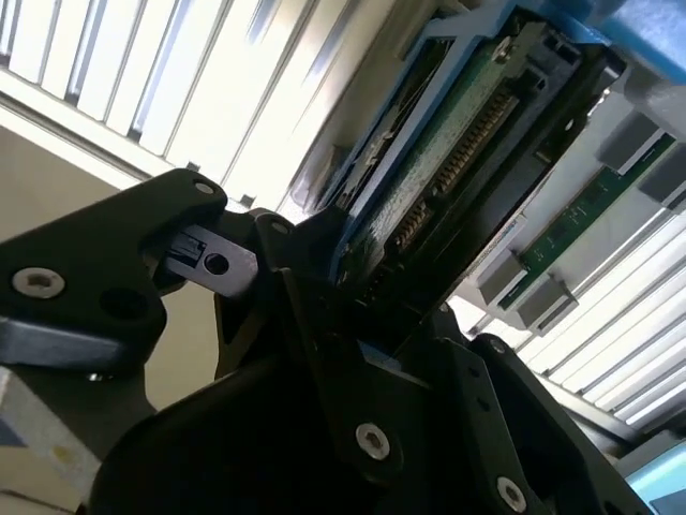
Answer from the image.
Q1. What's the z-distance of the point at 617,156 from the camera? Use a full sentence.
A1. Seen from the camera, the point at 617,156 lies at a depth of 24.5 centimetres.

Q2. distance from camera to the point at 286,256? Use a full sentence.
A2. The point at 286,256 lies at roughly 10.3 centimetres from the camera.

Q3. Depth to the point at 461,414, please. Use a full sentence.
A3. Measured from the camera, the point at 461,414 is 7.8 centimetres away.

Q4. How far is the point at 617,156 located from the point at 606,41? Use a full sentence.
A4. The distance separating the point at 617,156 and the point at 606,41 is roughly 19.7 centimetres.

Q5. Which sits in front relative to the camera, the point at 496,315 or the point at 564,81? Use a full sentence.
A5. Checking the point at 496,315 against the point at 564,81, the one with less depth is the point at 564,81.

